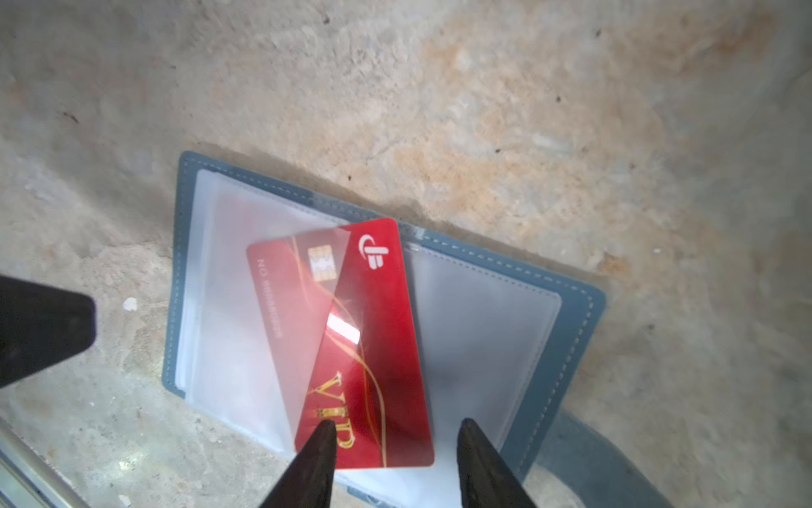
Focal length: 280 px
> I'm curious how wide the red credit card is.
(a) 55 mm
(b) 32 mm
a
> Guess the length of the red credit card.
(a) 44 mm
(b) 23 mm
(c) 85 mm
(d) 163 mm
c
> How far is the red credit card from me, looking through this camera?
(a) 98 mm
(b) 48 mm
a
